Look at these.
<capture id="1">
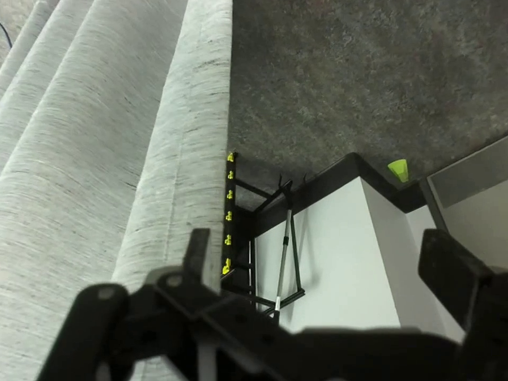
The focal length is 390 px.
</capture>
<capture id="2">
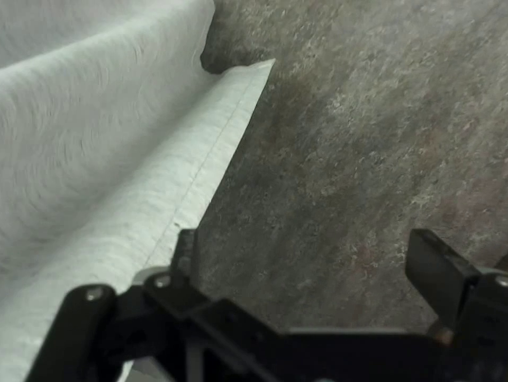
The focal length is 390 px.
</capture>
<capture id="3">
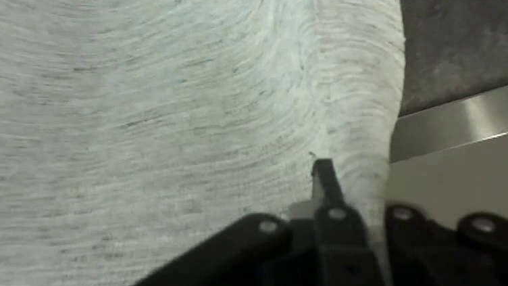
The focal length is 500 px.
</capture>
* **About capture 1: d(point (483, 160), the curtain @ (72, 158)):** 201 cm
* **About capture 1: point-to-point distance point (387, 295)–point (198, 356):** 140 cm
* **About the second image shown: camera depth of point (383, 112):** 142 cm
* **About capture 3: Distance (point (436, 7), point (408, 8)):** 9 cm
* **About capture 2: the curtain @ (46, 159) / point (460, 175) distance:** 144 cm
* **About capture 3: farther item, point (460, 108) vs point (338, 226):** point (460, 108)
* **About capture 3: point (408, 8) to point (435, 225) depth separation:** 163 cm
